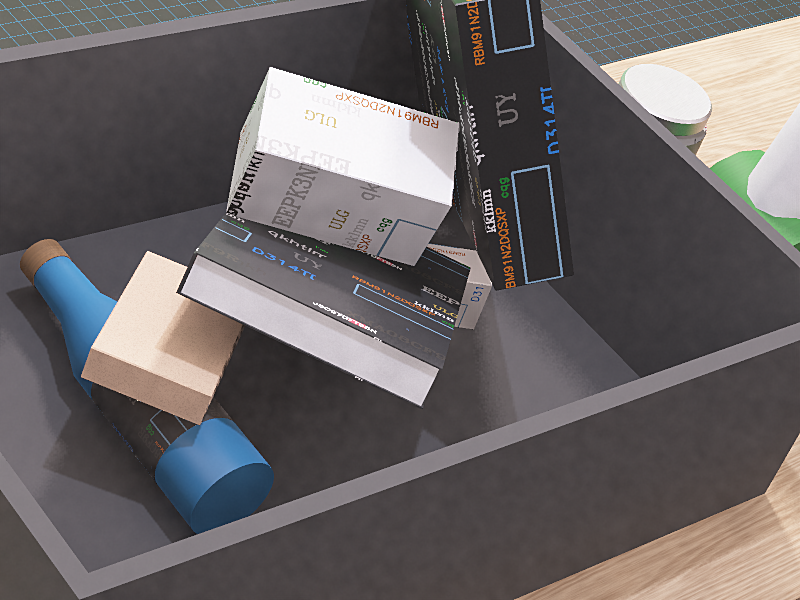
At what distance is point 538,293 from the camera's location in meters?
1.56

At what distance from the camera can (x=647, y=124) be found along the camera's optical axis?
1456mm

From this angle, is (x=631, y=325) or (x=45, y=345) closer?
(x=45, y=345)

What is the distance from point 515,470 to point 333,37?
1.366 feet

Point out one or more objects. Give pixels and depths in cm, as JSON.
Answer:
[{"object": "box", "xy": [163, 344], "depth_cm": 125.9}, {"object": "bottle", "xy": [160, 440], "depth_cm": 126.2}]

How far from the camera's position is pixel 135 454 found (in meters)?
1.28

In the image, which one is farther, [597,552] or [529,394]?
[529,394]

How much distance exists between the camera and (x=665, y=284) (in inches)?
58.12

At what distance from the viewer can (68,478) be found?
1.28 metres

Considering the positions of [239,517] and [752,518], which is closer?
[239,517]

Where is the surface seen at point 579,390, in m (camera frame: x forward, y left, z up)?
(1.485, -0.127, -0.064)

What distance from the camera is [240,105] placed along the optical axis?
1.46 m

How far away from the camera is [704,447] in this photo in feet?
4.40

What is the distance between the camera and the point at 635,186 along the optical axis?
147.7 centimetres

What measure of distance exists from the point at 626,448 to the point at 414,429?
0.19 meters

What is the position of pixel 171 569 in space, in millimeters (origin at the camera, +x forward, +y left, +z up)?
(1026, 112, -132)

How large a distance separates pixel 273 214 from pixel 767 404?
34.2 cm

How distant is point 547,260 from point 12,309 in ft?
1.16
